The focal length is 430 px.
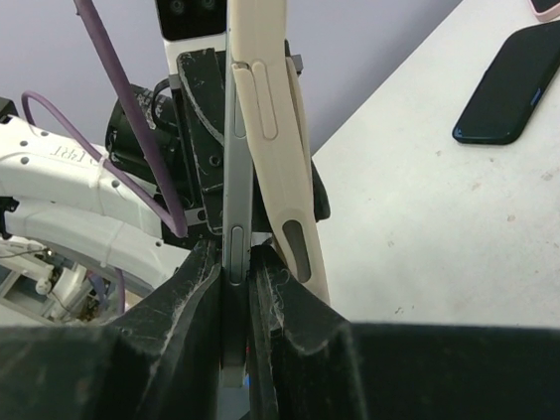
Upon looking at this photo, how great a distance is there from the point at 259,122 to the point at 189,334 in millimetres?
54

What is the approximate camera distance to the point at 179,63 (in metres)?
0.228

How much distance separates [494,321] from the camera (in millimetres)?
354

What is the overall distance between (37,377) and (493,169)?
0.468 meters

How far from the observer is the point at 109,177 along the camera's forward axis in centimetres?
36.1

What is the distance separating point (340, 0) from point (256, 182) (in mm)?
629

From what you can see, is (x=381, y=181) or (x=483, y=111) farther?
(x=381, y=181)

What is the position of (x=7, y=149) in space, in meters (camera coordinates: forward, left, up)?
(0.361, 0.242, 0.054)

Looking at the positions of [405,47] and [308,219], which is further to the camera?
[405,47]

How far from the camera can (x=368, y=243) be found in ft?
1.684

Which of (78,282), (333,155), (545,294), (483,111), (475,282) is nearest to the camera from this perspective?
(545,294)

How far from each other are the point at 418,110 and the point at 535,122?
0.172m

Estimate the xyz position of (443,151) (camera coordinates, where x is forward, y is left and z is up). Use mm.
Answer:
(505, -185, 67)

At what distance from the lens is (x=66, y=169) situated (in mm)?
362

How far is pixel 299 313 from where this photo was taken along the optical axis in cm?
8.5

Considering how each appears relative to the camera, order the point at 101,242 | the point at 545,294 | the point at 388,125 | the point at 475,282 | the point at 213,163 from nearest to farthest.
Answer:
the point at 213,163 < the point at 545,294 < the point at 475,282 < the point at 101,242 < the point at 388,125

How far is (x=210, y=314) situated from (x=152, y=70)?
63.2cm

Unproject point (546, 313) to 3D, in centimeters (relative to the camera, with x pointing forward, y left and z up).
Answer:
(32.9, -19.3, -7.5)

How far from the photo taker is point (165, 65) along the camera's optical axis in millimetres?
653

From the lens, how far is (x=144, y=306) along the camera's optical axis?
0.086m

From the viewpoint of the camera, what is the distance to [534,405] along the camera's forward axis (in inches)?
1.24

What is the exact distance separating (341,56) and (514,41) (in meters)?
0.267
